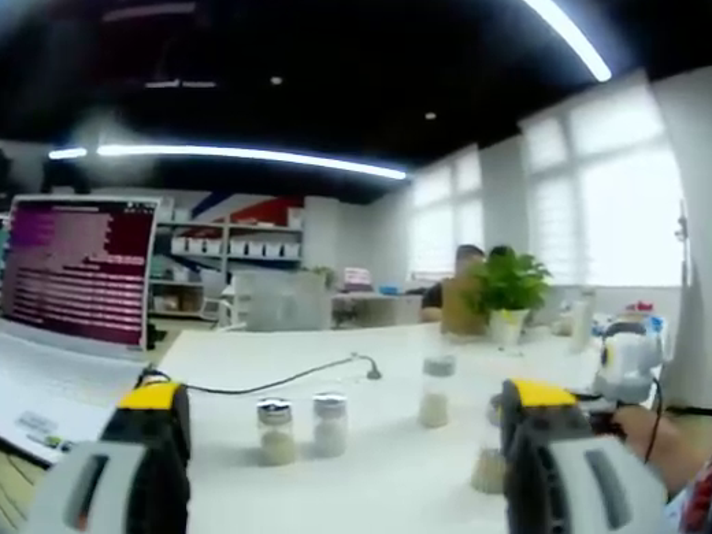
Q: Work out whether the spot at x=473, y=229 or the spot at x=177, y=215 is the more distant one.
A: The spot at x=177, y=215 is the farther one.
Q: camera to the spot at x=204, y=203 distance pls
In m, please. A rough figure will do.
A: Close to 4.8m.
Q: From this vantage point, how far off is the spot at x=262, y=263, in m? A rough figure will do.
A: Roughly 5.0m from the viewpoint.
Q: Say the depth of the spot at x=325, y=412. In m, please. A rough figure will do.
A: About 0.3m from the camera.
Q: Of the spot at x=429, y=269 and the spot at x=552, y=110, which one is farther from the camera?
A: The spot at x=429, y=269 is the farther one.
Q: What's the straight distance from the spot at x=552, y=110 over to the spot at x=262, y=263, in m? A rough figure will do.
A: Around 5.0m, point to point.
